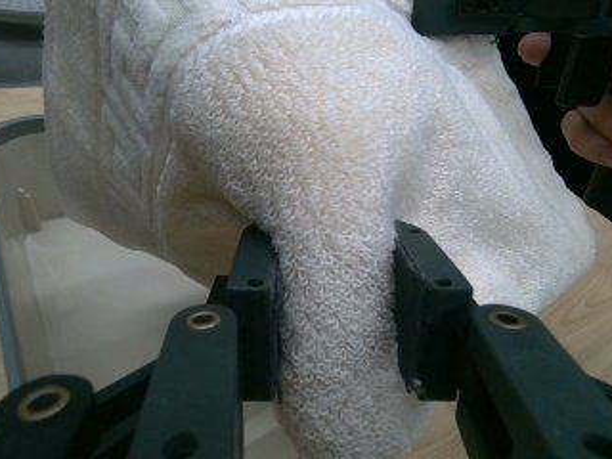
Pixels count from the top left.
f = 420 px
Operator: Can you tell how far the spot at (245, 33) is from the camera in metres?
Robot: 0.084
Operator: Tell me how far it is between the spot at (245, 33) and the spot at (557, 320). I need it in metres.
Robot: 0.411
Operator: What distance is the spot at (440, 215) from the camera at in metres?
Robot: 0.113
